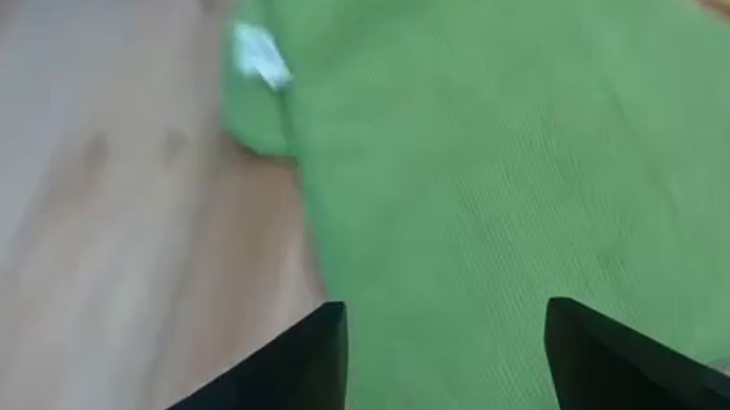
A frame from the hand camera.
Query: how far sideways is the flat green towel seen at (562, 169) from the tool tip
Result: 58 mm to the right
Query: remaining fingertip advance to the flat green towel seen at (562, 169)?
Result: 126 mm
